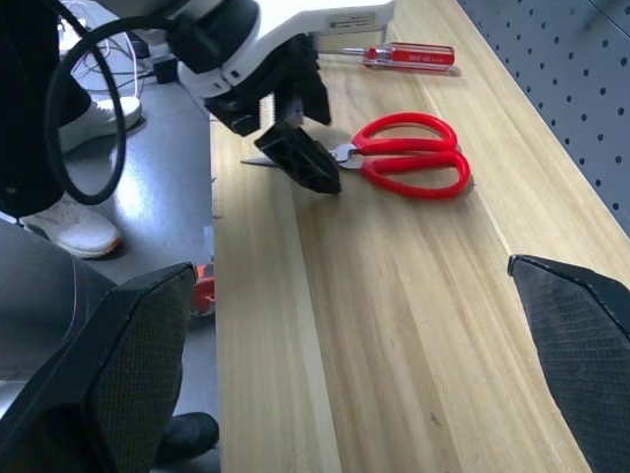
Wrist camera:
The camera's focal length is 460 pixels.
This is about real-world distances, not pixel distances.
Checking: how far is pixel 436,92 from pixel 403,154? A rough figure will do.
108 millimetres
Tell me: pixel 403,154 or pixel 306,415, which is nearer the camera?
pixel 306,415
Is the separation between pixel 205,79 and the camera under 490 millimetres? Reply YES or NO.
YES
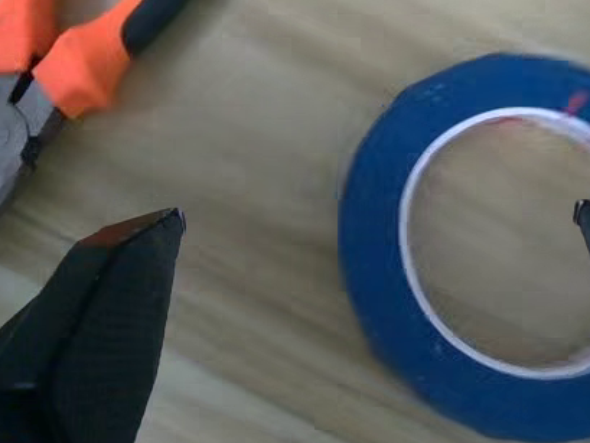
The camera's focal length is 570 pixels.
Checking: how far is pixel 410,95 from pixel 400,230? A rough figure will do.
40 millimetres
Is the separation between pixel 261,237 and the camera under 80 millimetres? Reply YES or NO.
NO
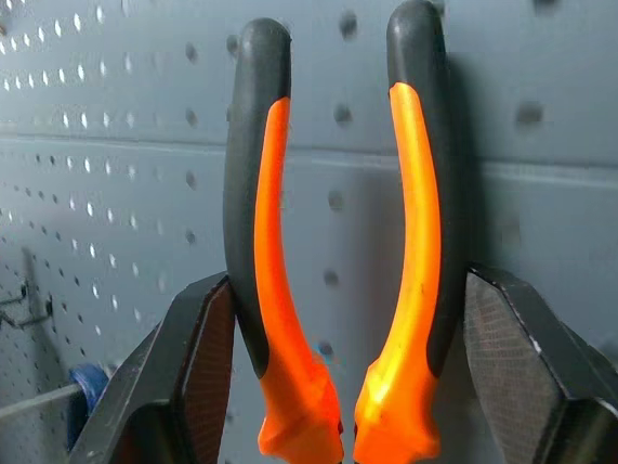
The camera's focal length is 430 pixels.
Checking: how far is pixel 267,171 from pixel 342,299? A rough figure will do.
56 millimetres
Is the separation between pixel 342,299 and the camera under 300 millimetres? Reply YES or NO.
YES
